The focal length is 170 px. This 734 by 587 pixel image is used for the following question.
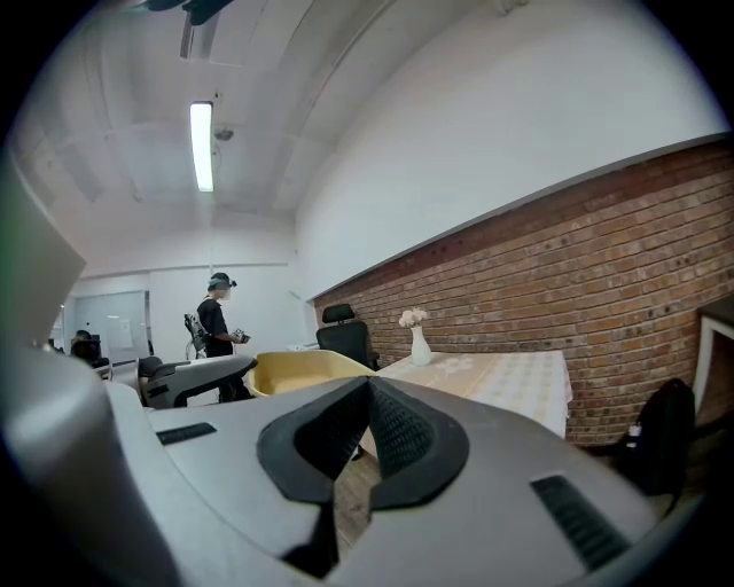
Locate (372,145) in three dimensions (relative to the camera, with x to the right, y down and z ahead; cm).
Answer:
(3.3, -134.1, 131.4)

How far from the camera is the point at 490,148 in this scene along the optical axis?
2.075 feet

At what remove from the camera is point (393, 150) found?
1.130m

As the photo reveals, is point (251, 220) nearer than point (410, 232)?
No

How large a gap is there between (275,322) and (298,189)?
2268 mm

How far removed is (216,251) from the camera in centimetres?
228.0

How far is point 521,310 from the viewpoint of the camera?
2.416ft

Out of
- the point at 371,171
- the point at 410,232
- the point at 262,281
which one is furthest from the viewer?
the point at 262,281

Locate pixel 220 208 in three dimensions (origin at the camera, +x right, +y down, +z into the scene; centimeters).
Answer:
(-267.1, -150.3, 239.4)

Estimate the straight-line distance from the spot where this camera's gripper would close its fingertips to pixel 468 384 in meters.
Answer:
0.643

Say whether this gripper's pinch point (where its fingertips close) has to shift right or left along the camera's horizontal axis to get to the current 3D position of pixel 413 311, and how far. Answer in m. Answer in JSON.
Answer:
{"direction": "right", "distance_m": 0.245}

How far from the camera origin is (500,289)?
0.821 meters

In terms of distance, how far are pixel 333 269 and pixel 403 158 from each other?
1354 millimetres

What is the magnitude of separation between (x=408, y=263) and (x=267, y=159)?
92.81 inches

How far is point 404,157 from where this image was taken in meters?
1.067

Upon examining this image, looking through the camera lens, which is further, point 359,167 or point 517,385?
point 359,167

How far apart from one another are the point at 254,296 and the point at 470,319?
295.1 cm

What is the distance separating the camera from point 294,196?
2.703m

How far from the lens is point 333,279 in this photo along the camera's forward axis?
2.025 metres

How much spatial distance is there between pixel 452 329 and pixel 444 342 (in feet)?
0.377

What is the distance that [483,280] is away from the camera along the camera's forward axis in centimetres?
89.6

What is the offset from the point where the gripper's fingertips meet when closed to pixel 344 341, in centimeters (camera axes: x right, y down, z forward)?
(-23.5, 45.4, 160.2)

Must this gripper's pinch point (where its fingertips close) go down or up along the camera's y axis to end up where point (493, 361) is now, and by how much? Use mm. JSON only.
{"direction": "down", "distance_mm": 264}

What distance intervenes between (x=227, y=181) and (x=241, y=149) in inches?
26.87

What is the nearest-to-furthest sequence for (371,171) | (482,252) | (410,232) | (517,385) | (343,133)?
(517,385), (482,252), (410,232), (371,171), (343,133)

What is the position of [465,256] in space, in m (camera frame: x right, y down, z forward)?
(0.593, -0.214, 0.975)

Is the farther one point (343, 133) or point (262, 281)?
point (262, 281)
